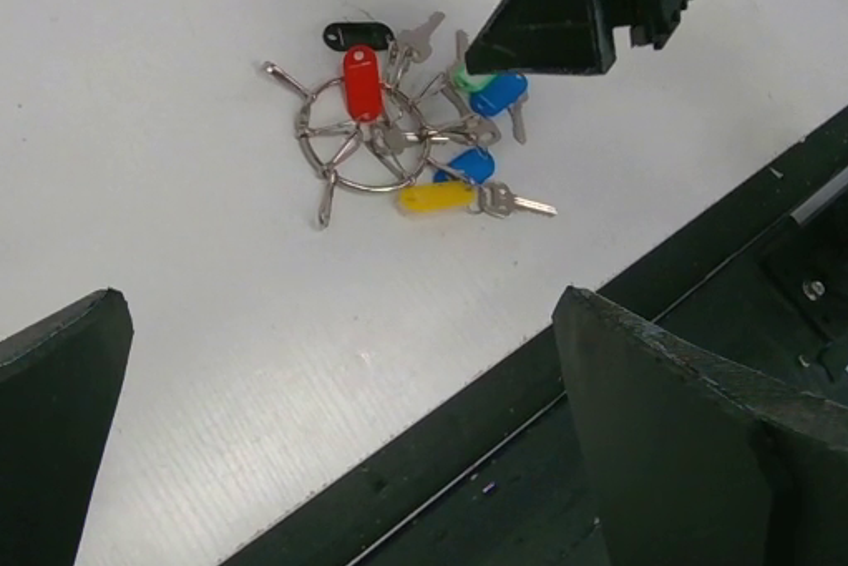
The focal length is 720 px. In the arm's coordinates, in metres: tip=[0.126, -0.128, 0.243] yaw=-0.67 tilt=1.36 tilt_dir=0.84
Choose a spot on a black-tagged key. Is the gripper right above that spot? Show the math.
Black-tagged key: at (347, 34)
Where the gripper would land: (221, 465)
Gap right in the image ≈ 0.058 m
Gap up in the image ≈ 0.273 m
Image right, in the arm's axes = (cos(yaw), sin(yaw)) = (cos(-0.67), sin(-0.67)) = (0.784, -0.621)
Image up, in the arm's axes = (-sin(yaw), cos(yaw)) = (0.621, 0.784)
Move = gap right × image right + gap up × image up = 0.058 × (0.784, -0.621) + 0.273 × (0.621, 0.784) = (0.215, 0.178) m
New position = tip + move = (0.126, -0.128) + (0.215, 0.178) = (0.341, 0.050) m
Distance to move = √(0.215² + 0.178²) = 0.279 m
Lined up (within 0.02 m)? 0.279 ≥ 0.02, so no
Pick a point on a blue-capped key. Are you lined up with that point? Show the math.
Blue-capped key: at (475, 163)
Where the gripper would land: (221, 465)
Gap right in the image ≈ 0.141 m
Gap up in the image ≈ 0.187 m
Image right, in the arm's axes = (cos(yaw), sin(yaw)) = (cos(-0.67), sin(-0.67)) = (0.784, -0.621)
Image up, in the arm's axes = (-sin(yaw), cos(yaw)) = (0.621, 0.784)
Move = gap right × image right + gap up × image up = 0.141 × (0.784, -0.621) + 0.187 × (0.621, 0.784) = (0.227, 0.059) m
New position = tip + move = (0.126, -0.128) + (0.227, 0.059) = (0.353, -0.069) m
Distance to move = √(0.227² + 0.059²) = 0.235 m
Lined up (within 0.02 m)? 0.235 ≥ 0.02, so no
